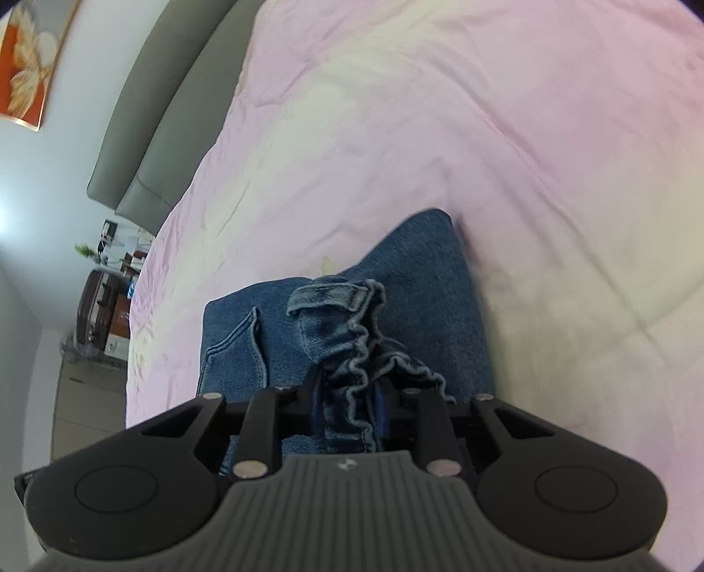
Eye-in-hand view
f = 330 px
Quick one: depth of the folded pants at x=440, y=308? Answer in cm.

16.4 centimeters

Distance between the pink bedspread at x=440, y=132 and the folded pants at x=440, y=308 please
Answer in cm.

16.8 centimeters

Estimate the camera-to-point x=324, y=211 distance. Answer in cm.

33.4 centimeters

